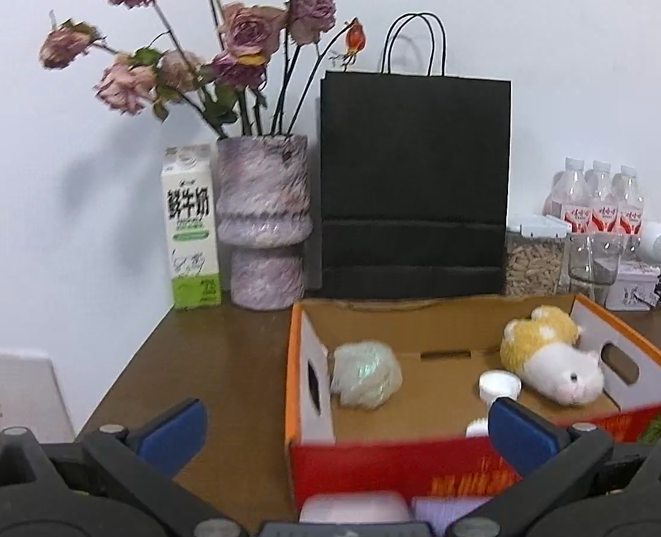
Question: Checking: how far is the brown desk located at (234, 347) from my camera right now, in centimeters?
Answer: 52.0 centimeters

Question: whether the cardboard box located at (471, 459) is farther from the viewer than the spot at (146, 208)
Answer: no

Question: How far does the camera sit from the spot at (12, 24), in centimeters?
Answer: 59.1 centimeters

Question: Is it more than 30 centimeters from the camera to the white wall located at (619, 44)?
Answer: yes

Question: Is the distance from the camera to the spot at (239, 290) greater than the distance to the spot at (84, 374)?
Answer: no

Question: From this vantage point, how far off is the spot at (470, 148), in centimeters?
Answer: 55.7 centimeters

